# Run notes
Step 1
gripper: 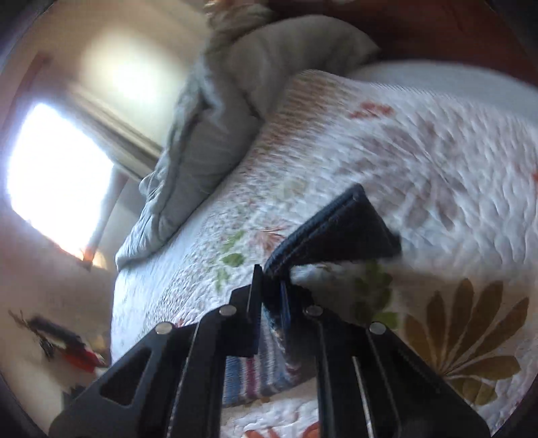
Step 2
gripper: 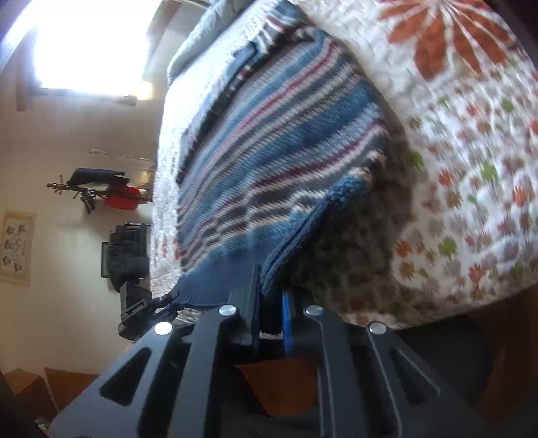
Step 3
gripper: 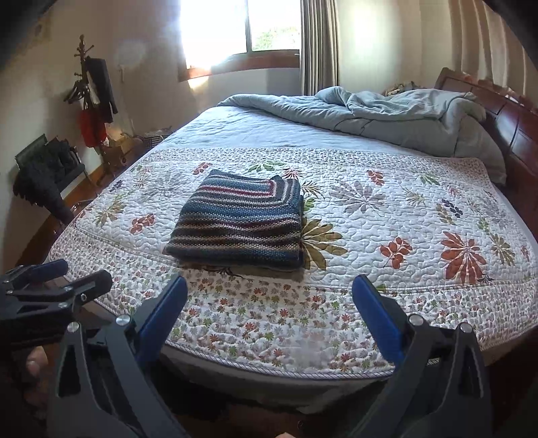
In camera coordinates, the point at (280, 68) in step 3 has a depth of 170.9 cm.
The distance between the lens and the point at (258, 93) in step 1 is 41.7 cm.
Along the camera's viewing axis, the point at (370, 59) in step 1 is 28.7 cm out.
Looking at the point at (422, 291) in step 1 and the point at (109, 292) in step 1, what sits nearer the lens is the point at (422, 291) in step 1.
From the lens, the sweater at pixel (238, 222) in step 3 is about 38.8 cm away.
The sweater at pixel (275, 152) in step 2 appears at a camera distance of 24.4 cm.
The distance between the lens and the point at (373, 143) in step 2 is 14.3 cm.
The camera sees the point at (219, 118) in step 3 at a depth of 128.4 cm.
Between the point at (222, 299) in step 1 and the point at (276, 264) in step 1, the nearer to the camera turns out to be the point at (276, 264) in step 1.
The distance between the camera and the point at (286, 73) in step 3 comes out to 173.7 cm.
